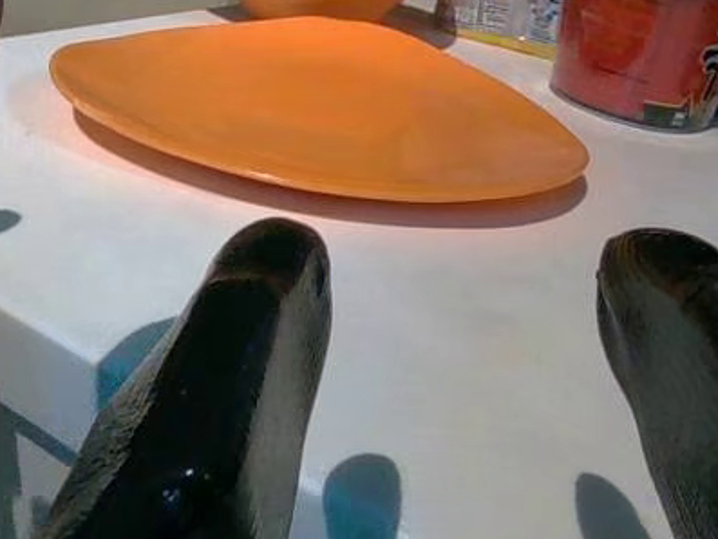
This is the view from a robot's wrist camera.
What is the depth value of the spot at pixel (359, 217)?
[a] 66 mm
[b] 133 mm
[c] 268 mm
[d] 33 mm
c
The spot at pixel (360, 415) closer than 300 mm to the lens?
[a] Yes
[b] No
a
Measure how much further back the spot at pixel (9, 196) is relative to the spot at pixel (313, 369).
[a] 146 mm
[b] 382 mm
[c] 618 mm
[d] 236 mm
a
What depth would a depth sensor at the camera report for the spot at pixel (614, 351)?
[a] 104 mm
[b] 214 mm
a
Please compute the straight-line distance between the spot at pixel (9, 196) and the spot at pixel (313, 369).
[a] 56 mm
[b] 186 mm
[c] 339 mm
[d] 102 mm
b
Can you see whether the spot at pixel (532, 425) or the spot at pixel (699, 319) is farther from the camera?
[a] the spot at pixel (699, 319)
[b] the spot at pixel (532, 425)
b
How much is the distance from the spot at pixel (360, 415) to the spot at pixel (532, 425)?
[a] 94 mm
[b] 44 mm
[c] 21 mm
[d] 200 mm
b
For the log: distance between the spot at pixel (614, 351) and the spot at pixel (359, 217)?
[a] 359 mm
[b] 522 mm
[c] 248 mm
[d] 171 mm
d
